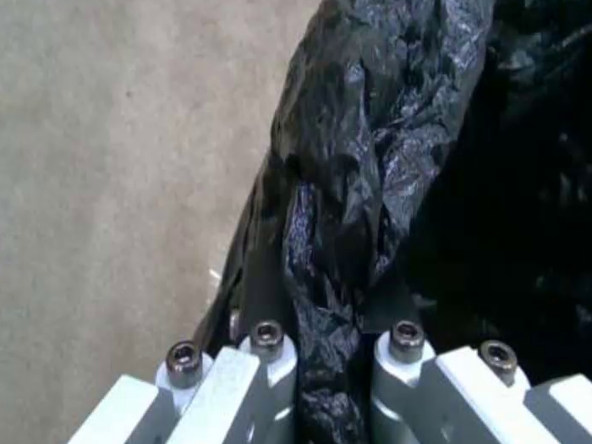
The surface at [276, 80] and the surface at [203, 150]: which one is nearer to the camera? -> the surface at [203, 150]
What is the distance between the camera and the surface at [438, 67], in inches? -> 4.8 in
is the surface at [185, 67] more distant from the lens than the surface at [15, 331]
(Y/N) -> Y
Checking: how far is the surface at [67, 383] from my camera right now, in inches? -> 15.3 in
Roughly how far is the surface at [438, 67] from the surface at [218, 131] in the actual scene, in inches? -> 19.1 in
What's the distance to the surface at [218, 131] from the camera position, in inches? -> 22.8 in
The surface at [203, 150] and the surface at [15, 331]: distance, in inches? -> 10.7 in
